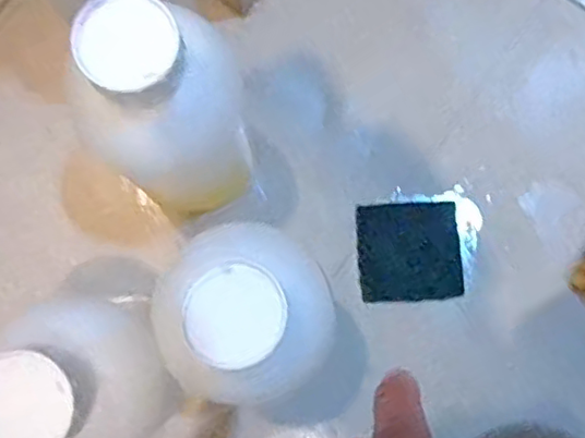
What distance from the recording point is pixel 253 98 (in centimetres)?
52.2

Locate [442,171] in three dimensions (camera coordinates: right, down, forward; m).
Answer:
(0.118, -0.037, 0.524)

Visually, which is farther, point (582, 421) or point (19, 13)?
point (19, 13)

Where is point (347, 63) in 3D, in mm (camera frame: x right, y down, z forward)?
(45, -126, 537)

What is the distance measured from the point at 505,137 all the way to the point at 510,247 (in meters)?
0.089

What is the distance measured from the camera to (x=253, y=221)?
0.511m

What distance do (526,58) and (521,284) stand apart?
0.185 meters

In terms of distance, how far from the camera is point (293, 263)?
0.507 m

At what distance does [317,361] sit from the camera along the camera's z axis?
496 millimetres

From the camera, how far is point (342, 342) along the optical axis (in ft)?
1.645

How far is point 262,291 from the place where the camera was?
0.292 meters

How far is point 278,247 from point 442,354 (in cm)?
14.9

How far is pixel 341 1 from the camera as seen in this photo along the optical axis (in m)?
0.541

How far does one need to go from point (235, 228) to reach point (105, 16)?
0.768 feet

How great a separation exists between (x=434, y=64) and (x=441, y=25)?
0.034 m

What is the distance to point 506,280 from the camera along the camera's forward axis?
0.512 m

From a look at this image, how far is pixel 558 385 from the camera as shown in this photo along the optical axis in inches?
19.61

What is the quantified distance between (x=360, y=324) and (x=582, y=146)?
0.229 m

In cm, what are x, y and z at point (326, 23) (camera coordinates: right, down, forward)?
(2.8, -15.9, 54.0)
